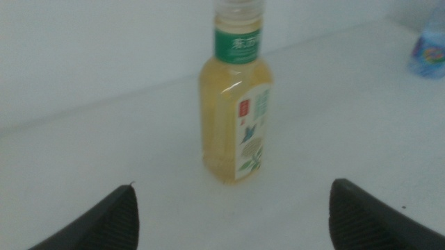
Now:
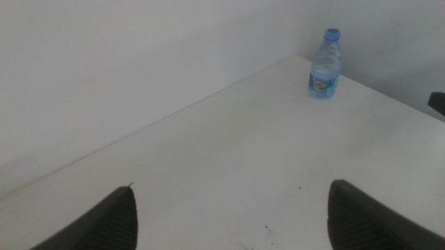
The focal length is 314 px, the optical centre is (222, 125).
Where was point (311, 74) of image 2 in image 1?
[424, 39]
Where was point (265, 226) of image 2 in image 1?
out of view
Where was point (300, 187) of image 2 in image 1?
[404, 205]
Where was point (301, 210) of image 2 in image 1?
hidden
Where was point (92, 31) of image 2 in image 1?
out of view
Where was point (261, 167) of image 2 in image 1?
[337, 161]
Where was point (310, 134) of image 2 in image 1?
[416, 124]
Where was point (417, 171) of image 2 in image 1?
out of view
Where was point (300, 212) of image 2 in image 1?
out of view
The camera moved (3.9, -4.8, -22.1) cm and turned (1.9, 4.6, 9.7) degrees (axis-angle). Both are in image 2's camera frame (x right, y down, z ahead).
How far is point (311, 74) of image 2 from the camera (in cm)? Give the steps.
Match in image 1: (424, 39)
Lens distortion: small
Corrected for the turn = (424, 39) rotated by (-1.9, -4.6, -9.7) degrees = (373, 25)
Parallax in x = 373 - 311 = 62 px
Pixels from centre = 373 - 222 = 151 px
Depth = (focal length · move right - pixels from centre · move ahead) / parallax = (314 · 3.9 - 151 · (-22.1)) / 62 = (1224.6 - (-3337.1)) / 62 = 4561.7 / 62 = 73.6 cm
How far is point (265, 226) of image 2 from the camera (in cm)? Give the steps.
Match in image 1: out of view, so can't triangulate
Depth ≈ 52.0 cm
